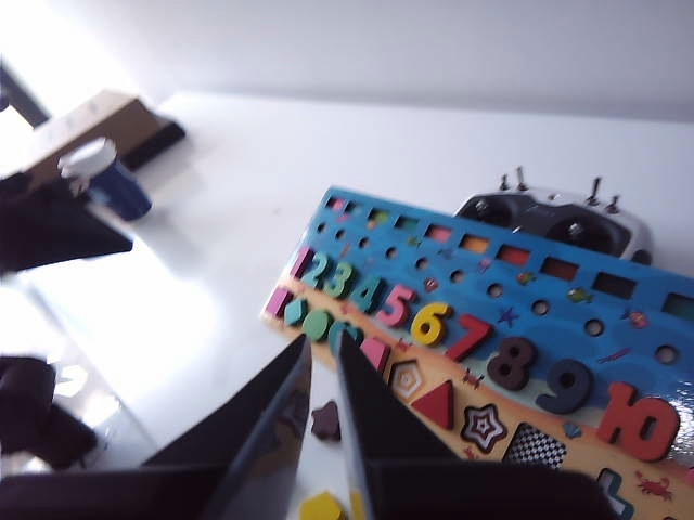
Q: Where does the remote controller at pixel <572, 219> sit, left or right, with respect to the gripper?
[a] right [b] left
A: a
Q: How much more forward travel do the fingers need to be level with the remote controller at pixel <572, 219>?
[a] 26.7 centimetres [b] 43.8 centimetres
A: a
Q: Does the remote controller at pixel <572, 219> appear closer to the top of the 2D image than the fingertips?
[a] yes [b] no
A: a
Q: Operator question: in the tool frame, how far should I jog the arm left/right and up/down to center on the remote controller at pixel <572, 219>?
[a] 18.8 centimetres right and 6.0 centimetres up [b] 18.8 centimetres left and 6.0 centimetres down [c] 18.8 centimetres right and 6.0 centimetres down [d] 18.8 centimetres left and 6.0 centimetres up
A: c
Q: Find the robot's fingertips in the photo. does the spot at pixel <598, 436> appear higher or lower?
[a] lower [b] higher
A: a
